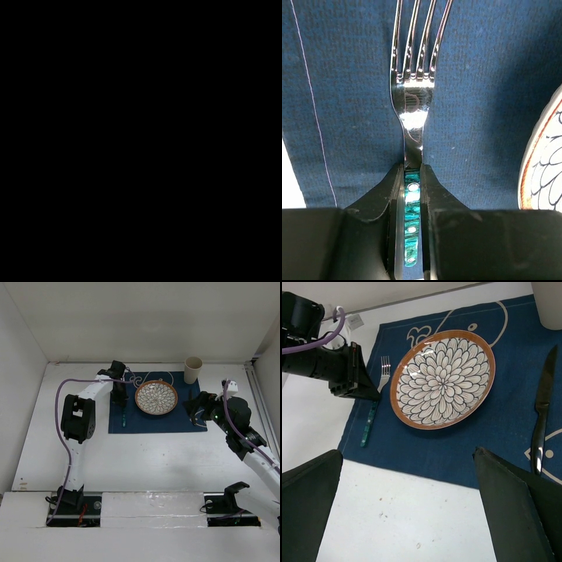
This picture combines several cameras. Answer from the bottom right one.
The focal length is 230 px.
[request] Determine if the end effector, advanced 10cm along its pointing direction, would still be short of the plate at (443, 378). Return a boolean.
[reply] True
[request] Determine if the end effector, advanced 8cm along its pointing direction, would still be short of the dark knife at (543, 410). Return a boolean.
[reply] True
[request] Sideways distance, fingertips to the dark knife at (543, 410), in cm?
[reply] 19.6cm to the right.
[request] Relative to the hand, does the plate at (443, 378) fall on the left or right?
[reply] Right, that's it.
